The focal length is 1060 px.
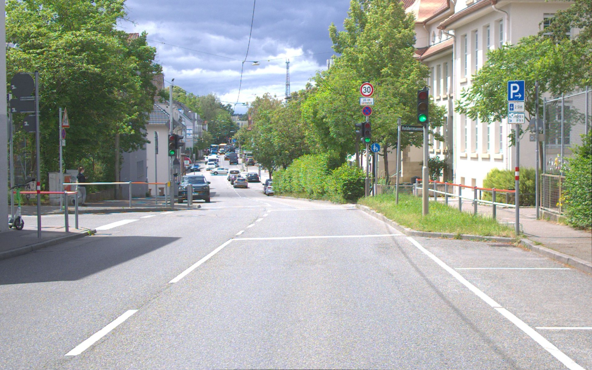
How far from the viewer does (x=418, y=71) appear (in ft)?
236

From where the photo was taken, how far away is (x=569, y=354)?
355 inches

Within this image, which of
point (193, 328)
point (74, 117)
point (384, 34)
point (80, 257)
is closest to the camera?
point (193, 328)

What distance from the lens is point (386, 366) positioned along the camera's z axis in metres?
8.43

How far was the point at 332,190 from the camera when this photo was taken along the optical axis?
56.1m

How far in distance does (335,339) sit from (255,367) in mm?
1502

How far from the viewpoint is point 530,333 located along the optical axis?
33.4ft

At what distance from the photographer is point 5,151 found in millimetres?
26153

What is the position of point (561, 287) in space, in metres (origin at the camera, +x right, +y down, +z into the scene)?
(3.61, 1.42, 14.23)

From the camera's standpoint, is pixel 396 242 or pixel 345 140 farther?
pixel 345 140

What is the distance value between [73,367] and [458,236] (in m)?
15.5

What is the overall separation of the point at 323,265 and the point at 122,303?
18.4 feet

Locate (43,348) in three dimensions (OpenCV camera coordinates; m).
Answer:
(-2.23, 1.48, 9.41)

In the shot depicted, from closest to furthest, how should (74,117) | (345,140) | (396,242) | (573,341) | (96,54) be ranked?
(573,341) → (396,242) → (74,117) → (96,54) → (345,140)

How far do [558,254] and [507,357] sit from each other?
33.4ft

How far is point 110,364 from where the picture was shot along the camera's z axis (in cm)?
854

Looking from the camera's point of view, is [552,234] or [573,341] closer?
[573,341]

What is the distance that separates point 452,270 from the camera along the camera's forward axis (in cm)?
1679

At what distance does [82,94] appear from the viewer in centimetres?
4522

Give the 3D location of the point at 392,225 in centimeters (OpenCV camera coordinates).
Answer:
(270, 122, 2903)

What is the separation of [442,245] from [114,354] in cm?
1349

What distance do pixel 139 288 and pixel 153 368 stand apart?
20.8ft

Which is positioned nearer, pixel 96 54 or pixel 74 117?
pixel 74 117
